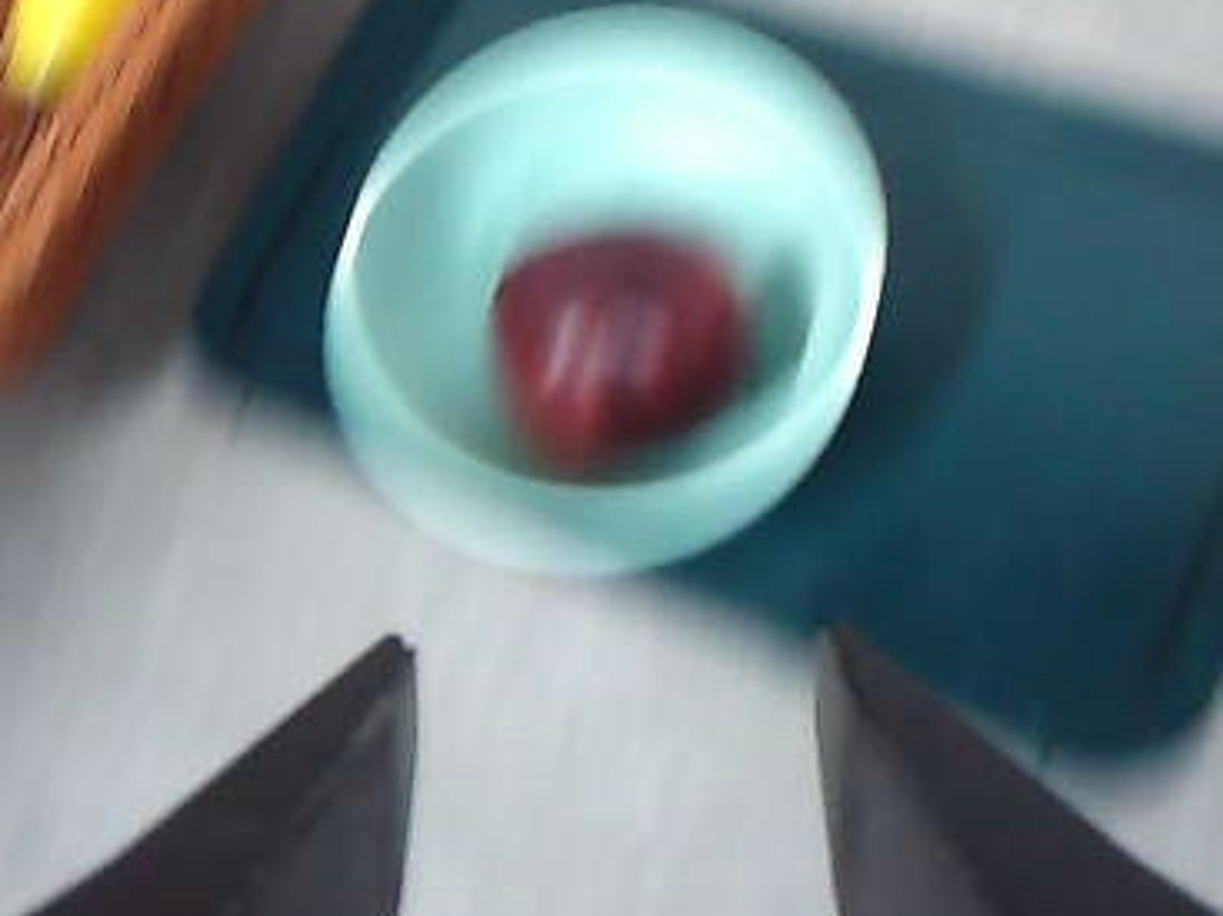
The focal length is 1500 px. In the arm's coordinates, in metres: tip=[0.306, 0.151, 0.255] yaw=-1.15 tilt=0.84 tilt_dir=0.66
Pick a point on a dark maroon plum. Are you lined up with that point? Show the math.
Dark maroon plum: pixel (618, 324)
Spot straight below the gripper: (873, 902)
Gap right in the picture ≈ -0.040 m
Gap up in the picture ≈ 0.108 m
Picture right, in the arm's axes = (cos(yaw), sin(yaw)) = (cos(-1.15), sin(-1.15)) = (0.408, -0.913)
Picture up, in the arm's axes = (-sin(yaw), cos(yaw)) = (0.913, 0.408)
Move = gap right * picture right + gap up * picture up = -0.040 * (0.408, -0.913) + 0.108 * (0.913, 0.408) = (0.082, 0.081) m
Goal = tip + move = (0.306, 0.151) + (0.082, 0.081) = (0.388, 0.232) m
Distance to move = sqrt(0.082^2 + 0.081^2) = 0.115 m
Lined up (within 0.02 m)? 0.115 >= 0.02, so no
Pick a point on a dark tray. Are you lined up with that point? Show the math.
Dark tray: pixel (1121, 311)
Spot straight below the gripper: (873, 902)
Gap right in the picture ≈ 0.067 m
Gap up in the picture ≈ 0.129 m
Picture right, in the arm's axes = (cos(yaw), sin(yaw)) = (cos(-1.15), sin(-1.15)) = (0.408, -0.913)
Picture up, in the arm's axes = (-sin(yaw), cos(yaw)) = (0.913, 0.408)
Move = gap right * picture right + gap up * picture up = 0.067 * (0.408, -0.913) + 0.129 * (0.913, 0.408) = (0.145, -0.009) m
Goal = tip + move = (0.306, 0.151) + (0.145, -0.009) = (0.451, 0.142) m
Distance to move = sqrt(0.145^2 + (-0.009)^2) = 0.145 m
Lined up (within 0.02 m)? 0.145 >= 0.02, so no
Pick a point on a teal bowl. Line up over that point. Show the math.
Teal bowl: pixel (684, 124)
Spot straight below the gripper: (873, 902)
Gap right in the picture ≈ -0.030 m
Gap up in the picture ≈ 0.171 m
Picture right, in the arm's axes = (cos(yaw), sin(yaw)) = (cos(-1.15), sin(-1.15)) = (0.408, -0.913)
Picture up, in the arm's axes = (-sin(yaw), cos(yaw)) = (0.913, 0.408)
Move = gap right * picture right + gap up * picture up = -0.030 * (0.408, -0.913) + 0.171 * (0.913, 0.408) = (0.144, 0.097) m
Goal = tip + move = (0.306, 0.151) + (0.144, 0.097) = (0.450, 0.248) m
Distance to move = sqrt(0.144^2 + 0.097^2) = 0.174 m
Already lined up (within 0.02 m)? 0.174 >= 0.02, so no
